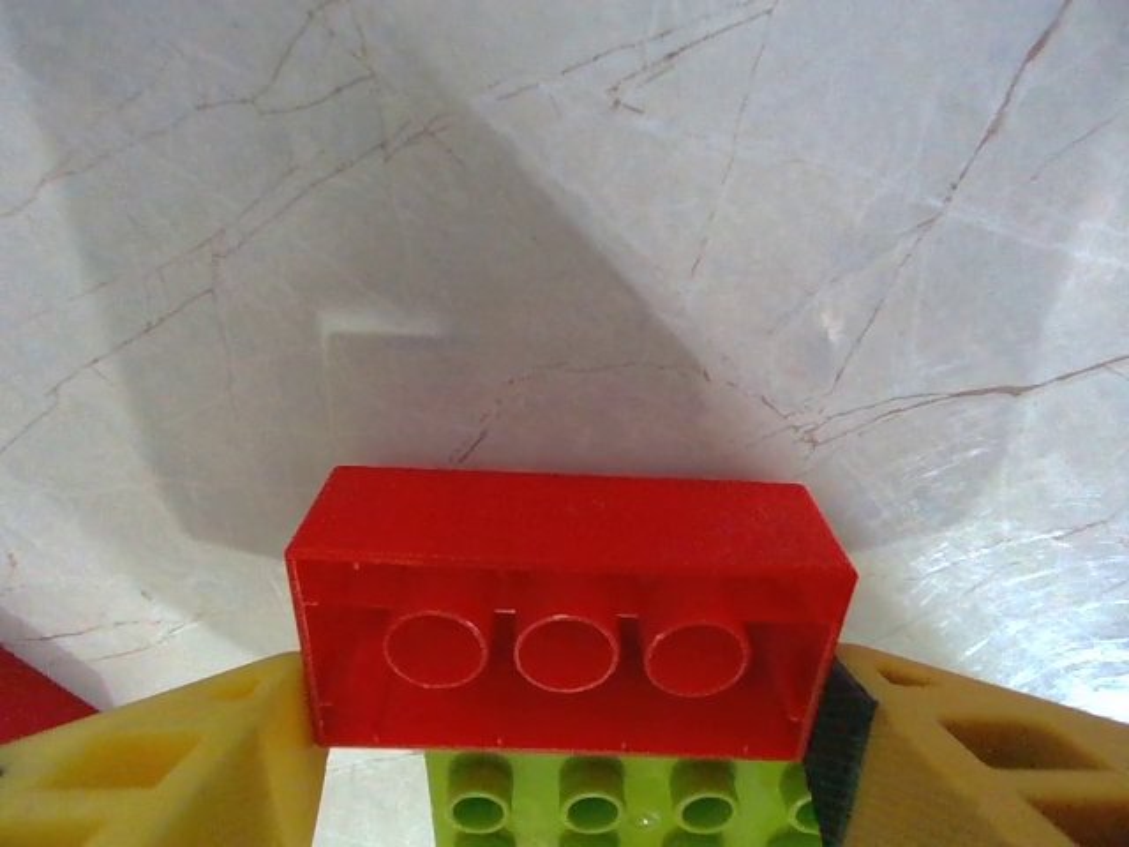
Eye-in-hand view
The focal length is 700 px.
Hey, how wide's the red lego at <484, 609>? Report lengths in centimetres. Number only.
3.4
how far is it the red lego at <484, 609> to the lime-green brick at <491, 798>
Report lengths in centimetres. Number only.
3.3
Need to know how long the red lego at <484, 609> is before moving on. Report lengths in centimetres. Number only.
6.2
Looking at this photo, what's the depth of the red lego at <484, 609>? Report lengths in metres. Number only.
0.079
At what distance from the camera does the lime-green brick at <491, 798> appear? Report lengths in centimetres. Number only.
9.4
